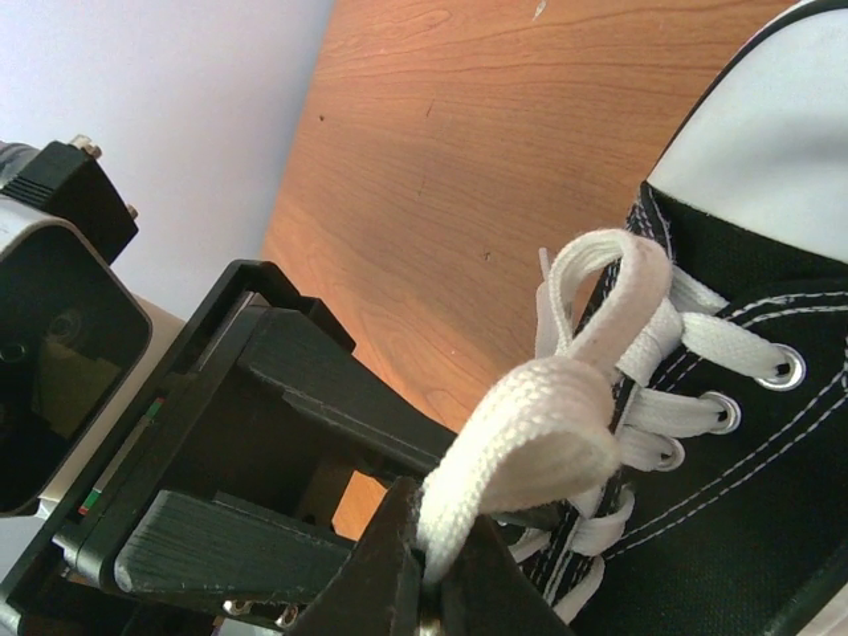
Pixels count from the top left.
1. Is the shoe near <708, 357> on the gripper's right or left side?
My answer: right.
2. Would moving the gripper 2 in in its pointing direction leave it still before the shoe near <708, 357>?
nope
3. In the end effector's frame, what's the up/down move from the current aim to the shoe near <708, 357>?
0.7 in up relative to the gripper axis.
